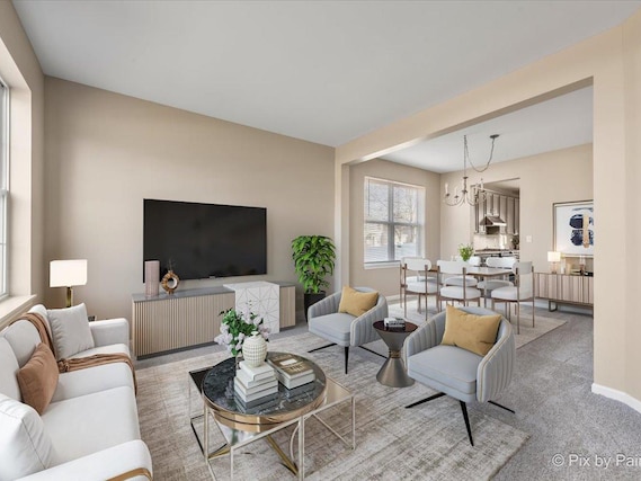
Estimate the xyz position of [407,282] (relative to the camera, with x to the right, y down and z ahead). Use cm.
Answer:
(162, 78, 565)

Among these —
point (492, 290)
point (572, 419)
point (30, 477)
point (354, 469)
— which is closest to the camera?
point (30, 477)

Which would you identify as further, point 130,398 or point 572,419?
point 572,419

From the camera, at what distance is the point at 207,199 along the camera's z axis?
4204mm

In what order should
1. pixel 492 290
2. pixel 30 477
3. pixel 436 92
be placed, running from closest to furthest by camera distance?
pixel 30 477 → pixel 436 92 → pixel 492 290

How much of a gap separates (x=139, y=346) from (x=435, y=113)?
14.7ft

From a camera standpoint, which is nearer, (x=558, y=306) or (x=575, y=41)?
(x=575, y=41)

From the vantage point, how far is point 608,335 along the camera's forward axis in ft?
8.25

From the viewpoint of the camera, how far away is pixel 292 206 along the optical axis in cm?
503

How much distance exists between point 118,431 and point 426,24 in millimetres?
3381

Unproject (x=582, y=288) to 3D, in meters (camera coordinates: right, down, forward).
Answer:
(4.31, 0.79, 4.95)

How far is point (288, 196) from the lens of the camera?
500 centimetres

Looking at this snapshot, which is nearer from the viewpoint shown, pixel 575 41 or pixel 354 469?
pixel 354 469

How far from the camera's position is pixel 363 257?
6.00 m

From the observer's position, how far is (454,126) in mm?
3658

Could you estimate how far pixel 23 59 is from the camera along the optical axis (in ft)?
8.23

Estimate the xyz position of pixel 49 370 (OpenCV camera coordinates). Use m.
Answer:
(-1.54, 0.74, 1.73)

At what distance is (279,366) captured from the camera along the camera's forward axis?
200 cm

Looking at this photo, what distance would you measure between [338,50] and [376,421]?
3117mm

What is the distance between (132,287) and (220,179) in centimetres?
178

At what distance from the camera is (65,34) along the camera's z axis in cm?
259

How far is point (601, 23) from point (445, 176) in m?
5.09

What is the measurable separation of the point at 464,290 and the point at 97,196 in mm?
5025
